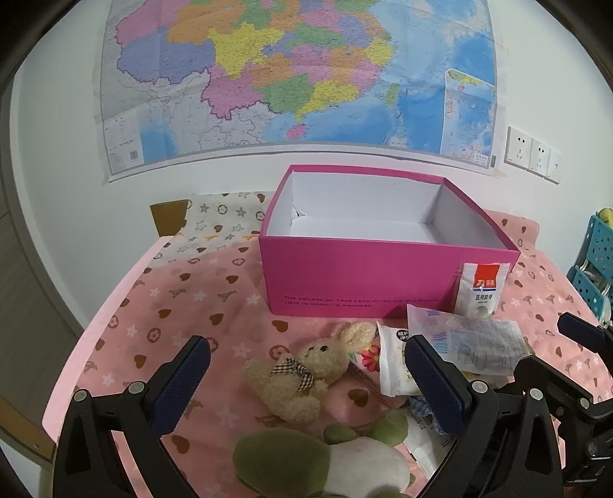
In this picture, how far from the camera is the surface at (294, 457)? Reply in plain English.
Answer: The depth of the surface at (294, 457) is 110 millimetres.
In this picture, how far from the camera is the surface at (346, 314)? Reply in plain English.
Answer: The depth of the surface at (346, 314) is 266 millimetres.
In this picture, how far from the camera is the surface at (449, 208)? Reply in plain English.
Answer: The depth of the surface at (449, 208) is 364 millimetres.
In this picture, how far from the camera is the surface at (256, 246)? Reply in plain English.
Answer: The depth of the surface at (256, 246) is 400 millimetres.
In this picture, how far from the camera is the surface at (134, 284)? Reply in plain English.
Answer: The depth of the surface at (134, 284) is 312 millimetres.
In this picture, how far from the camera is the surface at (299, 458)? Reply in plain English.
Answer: The depth of the surface at (299, 458) is 110 millimetres.
